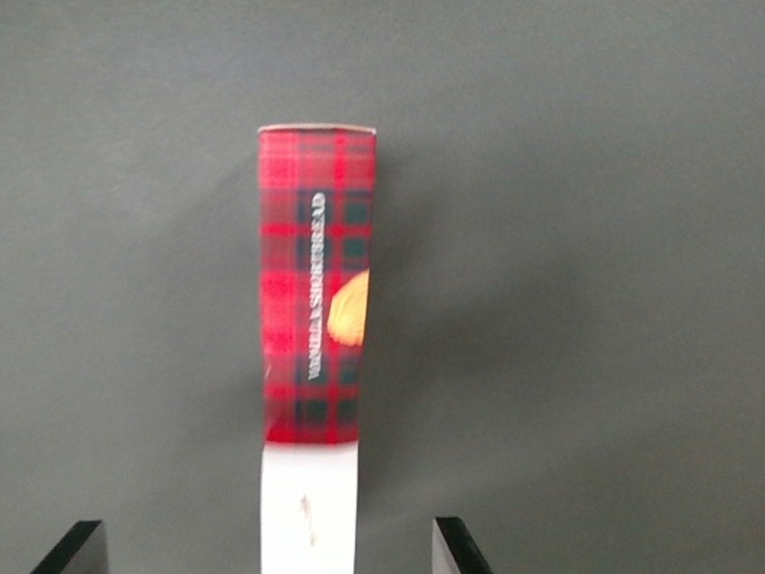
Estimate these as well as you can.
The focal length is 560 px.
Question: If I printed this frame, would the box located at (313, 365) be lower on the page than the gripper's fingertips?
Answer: No.

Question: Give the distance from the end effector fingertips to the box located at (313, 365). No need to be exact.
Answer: 0.07 m.

